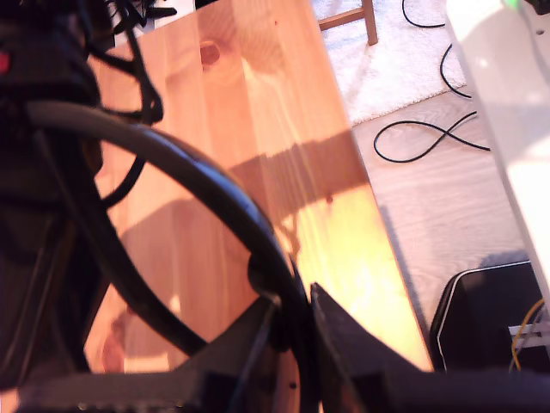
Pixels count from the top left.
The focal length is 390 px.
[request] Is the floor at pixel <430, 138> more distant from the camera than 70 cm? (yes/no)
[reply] Yes
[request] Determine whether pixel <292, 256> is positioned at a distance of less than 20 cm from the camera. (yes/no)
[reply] No
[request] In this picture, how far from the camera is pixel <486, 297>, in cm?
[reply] 73.4 cm
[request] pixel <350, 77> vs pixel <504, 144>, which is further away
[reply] Pixel <350, 77>
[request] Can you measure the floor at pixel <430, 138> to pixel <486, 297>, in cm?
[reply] 44.7 cm
